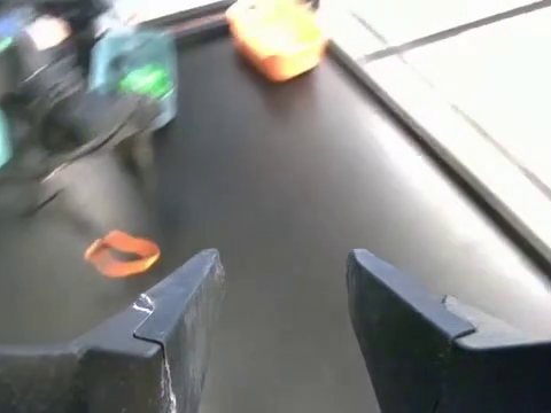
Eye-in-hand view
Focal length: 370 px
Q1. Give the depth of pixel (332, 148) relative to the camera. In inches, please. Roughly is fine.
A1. Pixel (332, 148) sits 21 inches from the camera.

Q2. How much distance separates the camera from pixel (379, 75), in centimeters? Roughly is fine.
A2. Relative to the camera, pixel (379, 75) sits at a depth of 60 centimeters.

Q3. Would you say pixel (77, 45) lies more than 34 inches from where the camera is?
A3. No

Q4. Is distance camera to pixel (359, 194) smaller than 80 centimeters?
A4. Yes

